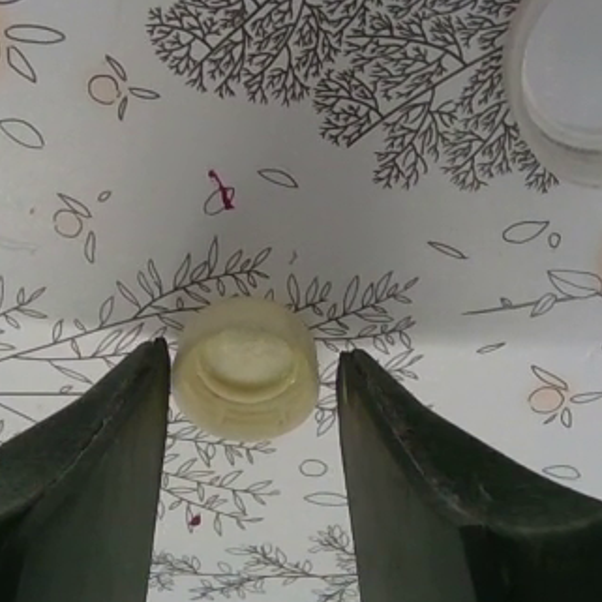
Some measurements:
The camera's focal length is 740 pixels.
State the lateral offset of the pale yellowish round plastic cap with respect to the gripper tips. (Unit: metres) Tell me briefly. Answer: Something like 0.001 meters to the left.
